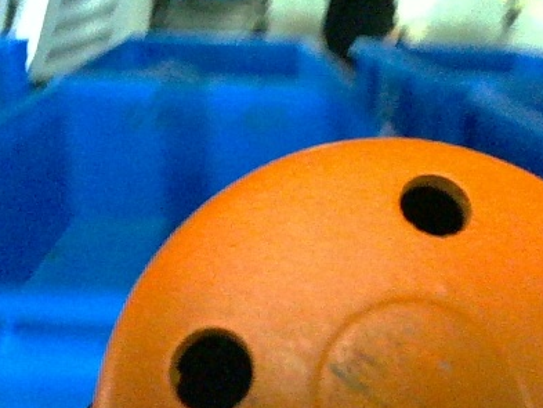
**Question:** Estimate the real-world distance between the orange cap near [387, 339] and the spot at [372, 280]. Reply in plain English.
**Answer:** About 0.008 m, straight-line.

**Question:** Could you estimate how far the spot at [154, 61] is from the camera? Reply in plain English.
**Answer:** Somewhere near 1.025 m.

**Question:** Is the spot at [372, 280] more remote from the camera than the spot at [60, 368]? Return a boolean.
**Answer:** False

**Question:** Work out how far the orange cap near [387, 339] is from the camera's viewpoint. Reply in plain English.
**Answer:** Maybe 0.067 m.

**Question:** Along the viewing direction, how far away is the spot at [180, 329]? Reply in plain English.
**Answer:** It's about 0.071 m away.

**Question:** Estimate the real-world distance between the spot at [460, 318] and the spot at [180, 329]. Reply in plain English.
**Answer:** Around 0.034 m.

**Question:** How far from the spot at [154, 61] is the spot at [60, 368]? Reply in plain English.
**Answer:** Estimated: 0.889 m.

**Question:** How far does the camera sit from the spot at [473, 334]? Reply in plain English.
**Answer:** It's roughly 0.067 m from the lens.

